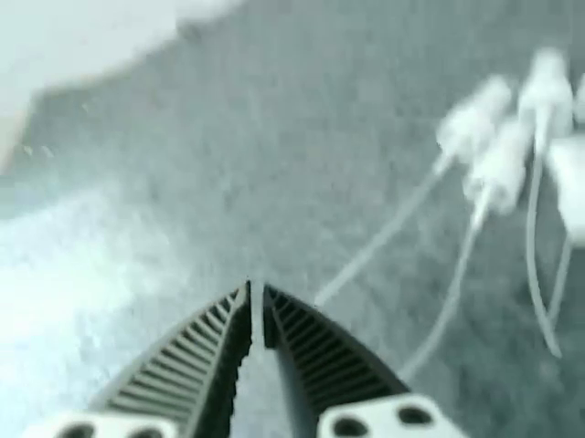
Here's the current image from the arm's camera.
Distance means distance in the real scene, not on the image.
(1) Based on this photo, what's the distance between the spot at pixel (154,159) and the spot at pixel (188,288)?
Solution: Around 11.7 centimetres.
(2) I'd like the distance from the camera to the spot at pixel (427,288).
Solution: Around 18.1 centimetres.
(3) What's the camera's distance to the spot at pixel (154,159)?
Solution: Around 30.9 centimetres.
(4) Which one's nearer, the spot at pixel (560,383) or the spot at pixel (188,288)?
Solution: The spot at pixel (560,383).
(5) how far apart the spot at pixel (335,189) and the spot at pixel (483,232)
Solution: Around 7.7 centimetres.
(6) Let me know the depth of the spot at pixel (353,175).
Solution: Around 22.1 centimetres.
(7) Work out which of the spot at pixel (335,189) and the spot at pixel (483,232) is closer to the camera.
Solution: The spot at pixel (483,232).
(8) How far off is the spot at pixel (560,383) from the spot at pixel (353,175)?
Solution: Around 12.8 centimetres.
